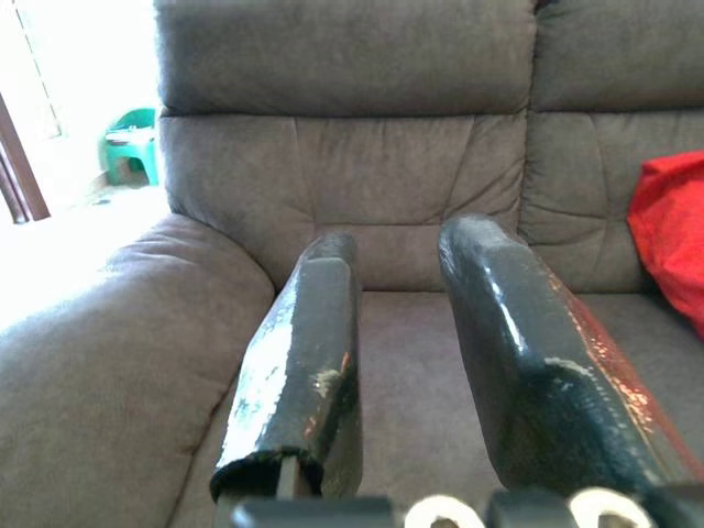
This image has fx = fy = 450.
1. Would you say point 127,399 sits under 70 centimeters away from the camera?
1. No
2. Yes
2. Yes
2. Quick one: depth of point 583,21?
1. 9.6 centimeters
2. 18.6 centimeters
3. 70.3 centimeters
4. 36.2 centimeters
3. 70.3 centimeters
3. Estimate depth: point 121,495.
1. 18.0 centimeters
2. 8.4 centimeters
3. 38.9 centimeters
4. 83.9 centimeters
3. 38.9 centimeters
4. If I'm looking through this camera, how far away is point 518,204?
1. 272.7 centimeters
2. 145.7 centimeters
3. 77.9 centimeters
3. 77.9 centimeters
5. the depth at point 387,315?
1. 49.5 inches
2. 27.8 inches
2. 27.8 inches
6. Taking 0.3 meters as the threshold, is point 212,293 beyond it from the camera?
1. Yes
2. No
1. Yes
